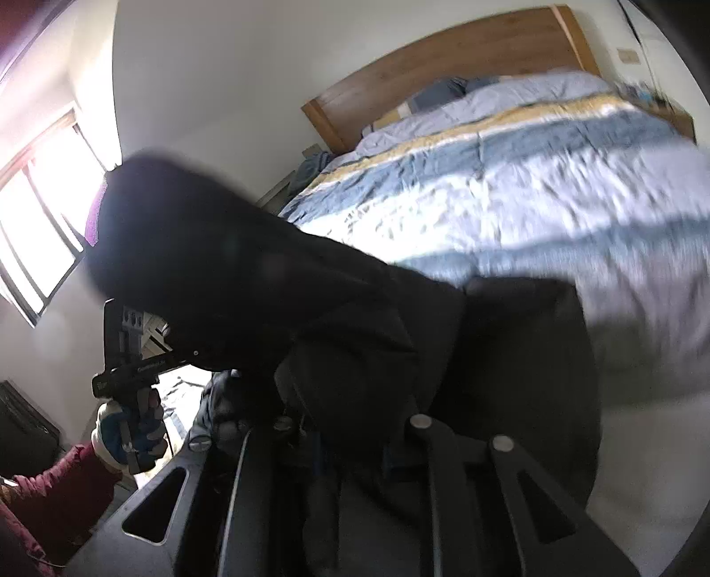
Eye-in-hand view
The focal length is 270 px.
Please give distance of the spot at pixel x=423, y=73 from the spot at pixel x=413, y=224.
a. 124.9 cm
b. 69.2 cm

a

Find the distance between the spot at pixel x=494, y=177 and the camera.
a. 49.0 cm
b. 94.4 cm
c. 13.2 cm
d. 25.4 cm

a

I'd like the distance from the camera to the spot at pixel x=423, y=73.
a. 248.9 cm
b. 107.8 cm
c. 70.9 cm
d. 163.8 cm

b

Report the depth value at the spot at pixel x=413, y=224.
a. 82.3 cm
b. 33.9 cm
c. 21.7 cm
d. 52.8 cm

d

What's the z-distance of the spot at pixel x=284, y=77 from the camera?
a. 81.3 cm
b. 137.7 cm
c. 233.2 cm

b

